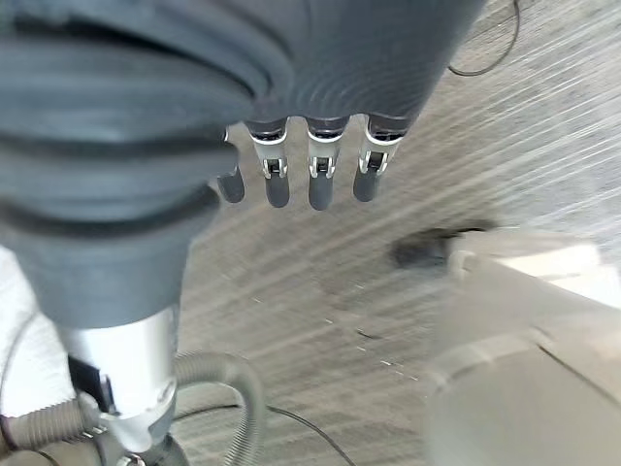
From the camera, how far is the spot at <343, 352>? No need to be exact.
Answer: ~659 millimeters
Judge whether the spot at <528, 75> lies more than 900 millimeters away from the camera. Answer yes or no.
Answer: no
Estimate depth: the spot at <595, 208>. No need to be exact.
Answer: ~499 millimeters
The spot at <168, 349> is it farther from camera than the spot at <611, 230>? Answer yes or no.
Answer: no
